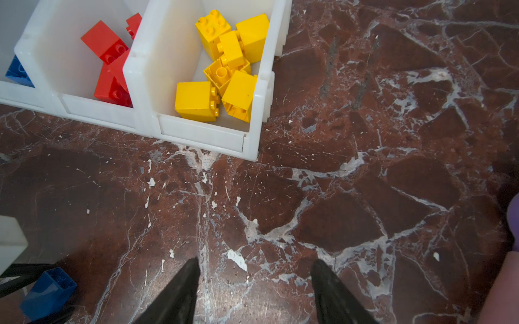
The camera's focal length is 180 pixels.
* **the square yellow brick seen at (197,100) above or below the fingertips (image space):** above
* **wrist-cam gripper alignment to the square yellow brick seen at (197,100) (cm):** 5.9 left, 5.4 up
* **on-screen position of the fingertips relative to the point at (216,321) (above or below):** above
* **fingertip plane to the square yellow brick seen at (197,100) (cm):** 14.9
